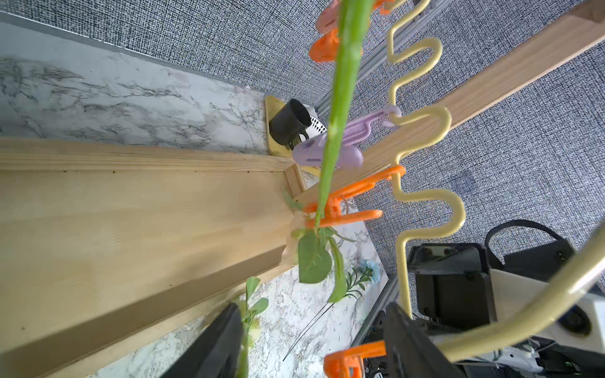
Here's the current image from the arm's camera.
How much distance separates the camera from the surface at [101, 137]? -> Its depth is about 31.0 centimeters.
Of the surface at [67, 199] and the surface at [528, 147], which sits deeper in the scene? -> Looks like the surface at [528, 147].
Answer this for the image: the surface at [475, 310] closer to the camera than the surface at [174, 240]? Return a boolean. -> true
